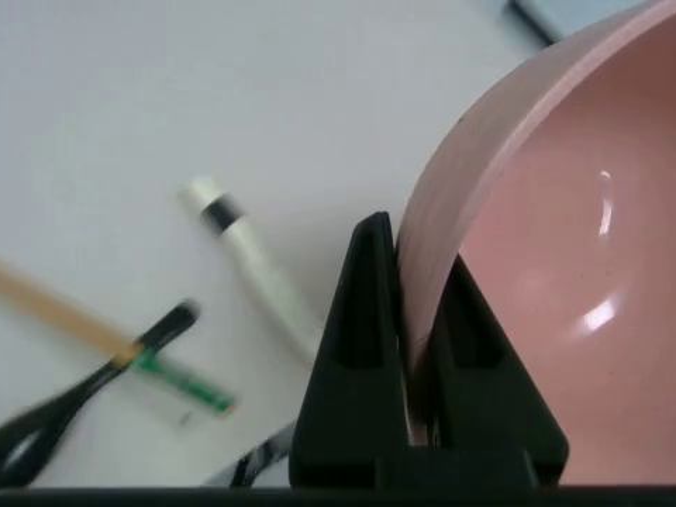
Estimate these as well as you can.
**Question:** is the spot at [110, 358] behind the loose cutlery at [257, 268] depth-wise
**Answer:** No

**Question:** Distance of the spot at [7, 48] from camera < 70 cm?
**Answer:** Yes

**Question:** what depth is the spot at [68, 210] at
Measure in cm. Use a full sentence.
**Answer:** The spot at [68, 210] sits 37.9 cm from the camera.

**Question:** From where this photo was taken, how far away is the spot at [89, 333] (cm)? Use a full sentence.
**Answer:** From the viewpoint of this photo, the spot at [89, 333] is 32.6 cm away.

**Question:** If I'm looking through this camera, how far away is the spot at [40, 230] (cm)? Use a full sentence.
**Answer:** From the lens, the spot at [40, 230] is about 36.5 cm away.

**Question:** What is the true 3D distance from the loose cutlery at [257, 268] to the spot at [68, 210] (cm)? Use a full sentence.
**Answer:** The real-world distance between the loose cutlery at [257, 268] and the spot at [68, 210] is approximately 15.3 cm.

